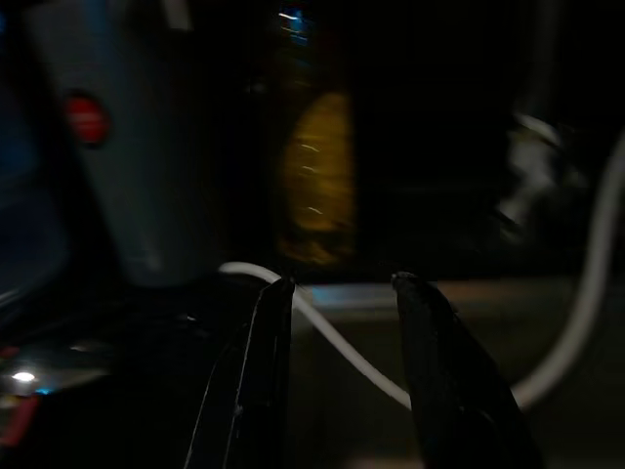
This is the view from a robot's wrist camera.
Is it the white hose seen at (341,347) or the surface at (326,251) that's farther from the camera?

the surface at (326,251)

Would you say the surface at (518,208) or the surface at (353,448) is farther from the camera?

the surface at (353,448)

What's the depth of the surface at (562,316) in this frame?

34.2 centimeters

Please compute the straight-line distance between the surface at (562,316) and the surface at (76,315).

41.6 centimeters

